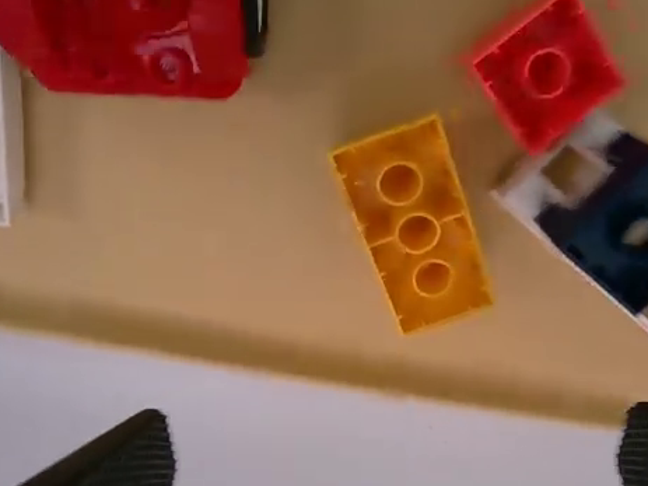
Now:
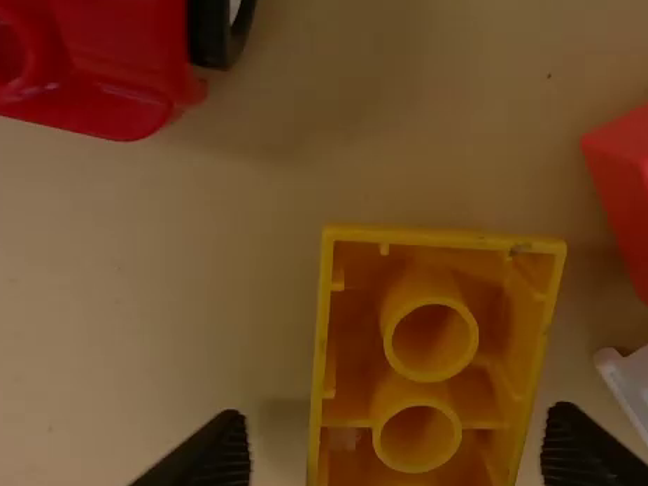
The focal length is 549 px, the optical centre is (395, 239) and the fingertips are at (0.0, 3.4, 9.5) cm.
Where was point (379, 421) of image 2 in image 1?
[396, 232]
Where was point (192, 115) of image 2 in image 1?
[249, 81]
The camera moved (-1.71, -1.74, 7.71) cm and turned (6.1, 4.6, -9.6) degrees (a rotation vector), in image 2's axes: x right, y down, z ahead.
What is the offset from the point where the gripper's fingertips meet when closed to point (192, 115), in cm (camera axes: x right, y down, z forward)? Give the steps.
Same point in image 1: (249, 81)
Lens distortion: small
Corrected for the turn = (249, 81) rotated by (-6.1, -4.6, 9.6) degrees = (229, 114)
Shift in x = 229 - 192 = 37 px
Pixels from centre = 229 - 395 = -166 px
Depth = (focal length * move right - pixels from centre * move ahead) / shift = (549 * (-1.71) - (-166) * 7.71) / 37 = (-938.79 - (-1279.86)) / 37 = 341.07 / 37 = 9.2 cm
Right of the camera = (x - centre x) * depth / focal length = (192 - 395) * 9.2 / 549 = -3.4 cm
Down from the camera = (y - centre y) * depth / focal length = (115 - 239) * 9.2 / 549 = -2.1 cm
Offset = (right, down, depth) - fingertips = (-3.4, -2.1, 9.2) - (0.0, 3.4, 9.5) = (-3.4, -5.5, -0.3) cm
Between the fingers? no
